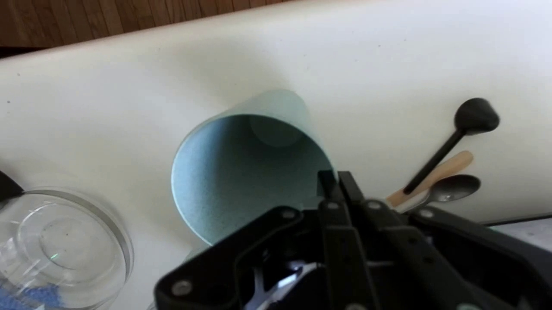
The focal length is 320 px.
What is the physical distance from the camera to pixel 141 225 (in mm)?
338

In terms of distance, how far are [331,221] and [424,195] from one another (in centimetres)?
24.5

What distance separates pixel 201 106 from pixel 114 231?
16.1 cm

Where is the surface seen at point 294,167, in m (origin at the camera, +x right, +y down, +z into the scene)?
(0.013, 0.008, 0.252)

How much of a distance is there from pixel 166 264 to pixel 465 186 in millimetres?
323

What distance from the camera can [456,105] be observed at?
0.968ft

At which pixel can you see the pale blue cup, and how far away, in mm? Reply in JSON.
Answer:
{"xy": [252, 172], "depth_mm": 241}

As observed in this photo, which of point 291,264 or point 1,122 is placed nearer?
point 291,264

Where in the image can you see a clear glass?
(64, 245)

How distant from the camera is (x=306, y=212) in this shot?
0.132m

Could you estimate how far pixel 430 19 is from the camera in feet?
0.891

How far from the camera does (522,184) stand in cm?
31.9

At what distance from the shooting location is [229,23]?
0.275m

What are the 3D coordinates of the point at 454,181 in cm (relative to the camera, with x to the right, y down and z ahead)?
(17.2, 2.4, 31.0)

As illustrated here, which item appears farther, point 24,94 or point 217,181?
point 24,94

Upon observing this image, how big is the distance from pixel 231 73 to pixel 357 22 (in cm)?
11.9

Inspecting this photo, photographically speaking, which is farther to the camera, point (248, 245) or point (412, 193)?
point (412, 193)

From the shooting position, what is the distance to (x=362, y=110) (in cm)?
29.8

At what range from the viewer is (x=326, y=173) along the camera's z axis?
6.42 inches
